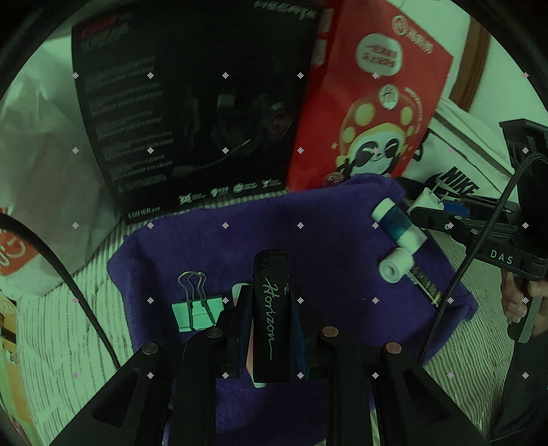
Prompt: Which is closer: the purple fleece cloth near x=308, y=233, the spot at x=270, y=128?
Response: The spot at x=270, y=128.

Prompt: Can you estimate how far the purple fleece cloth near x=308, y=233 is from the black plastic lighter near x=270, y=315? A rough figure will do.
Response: 132 millimeters.

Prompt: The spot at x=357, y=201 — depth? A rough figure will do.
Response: 246 millimeters.

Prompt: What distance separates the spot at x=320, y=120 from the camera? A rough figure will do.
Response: 184 millimeters.

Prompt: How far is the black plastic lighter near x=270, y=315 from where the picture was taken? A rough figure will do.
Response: 109 millimeters.

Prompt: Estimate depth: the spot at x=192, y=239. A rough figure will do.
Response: 185 millimeters.

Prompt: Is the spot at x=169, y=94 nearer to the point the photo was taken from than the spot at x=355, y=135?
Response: Yes.

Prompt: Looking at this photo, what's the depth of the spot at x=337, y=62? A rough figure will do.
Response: 133 millimeters.

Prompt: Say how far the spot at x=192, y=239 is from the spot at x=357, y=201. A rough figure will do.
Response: 199 millimeters.

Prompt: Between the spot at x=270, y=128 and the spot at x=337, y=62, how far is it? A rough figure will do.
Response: 97 millimeters.

